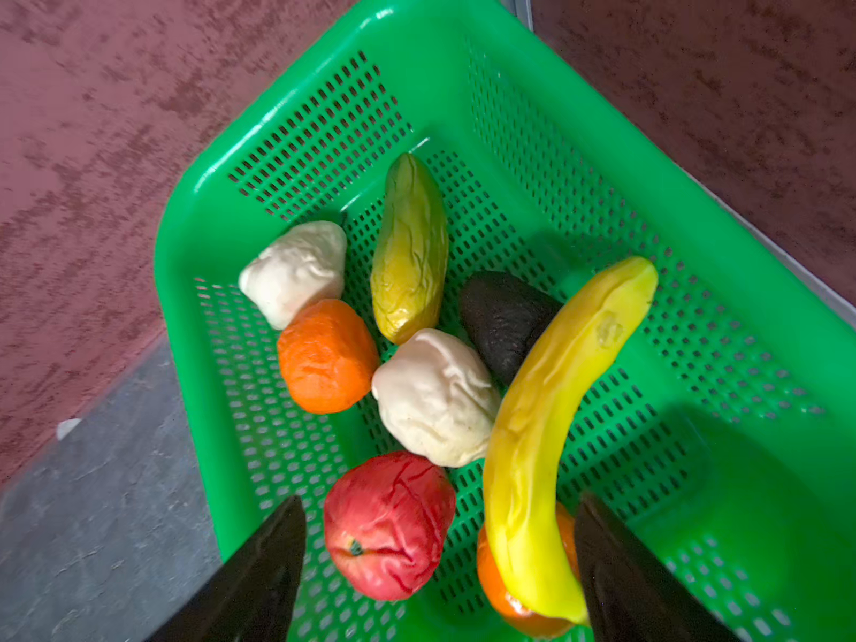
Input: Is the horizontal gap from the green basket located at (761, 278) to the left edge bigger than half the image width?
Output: yes
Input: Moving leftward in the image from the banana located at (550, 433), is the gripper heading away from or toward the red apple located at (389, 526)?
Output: toward
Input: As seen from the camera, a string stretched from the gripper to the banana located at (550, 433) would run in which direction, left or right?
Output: right
